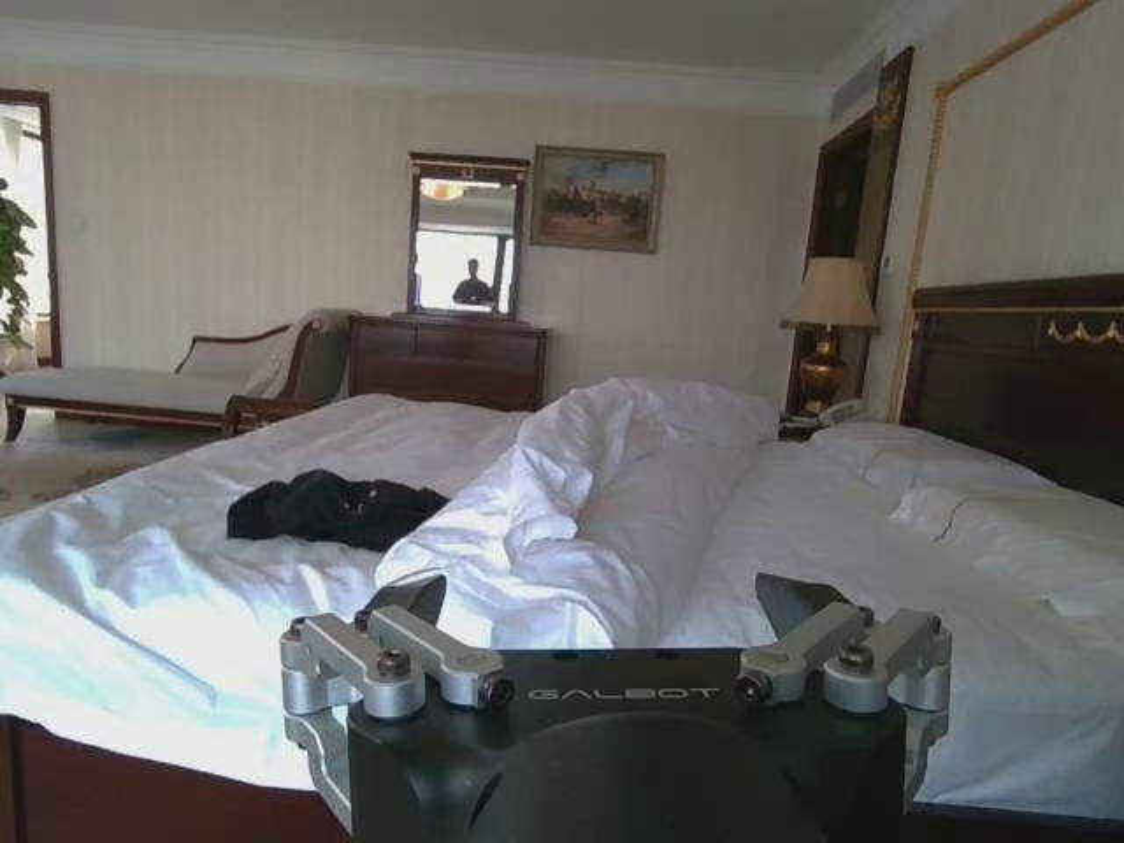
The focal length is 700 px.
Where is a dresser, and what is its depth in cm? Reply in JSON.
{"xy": [424, 359], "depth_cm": 396.4}
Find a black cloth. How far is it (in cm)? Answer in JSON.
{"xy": [318, 508], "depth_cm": 112.4}
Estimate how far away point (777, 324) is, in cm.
430.1
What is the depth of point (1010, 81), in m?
2.214
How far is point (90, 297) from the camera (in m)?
4.432
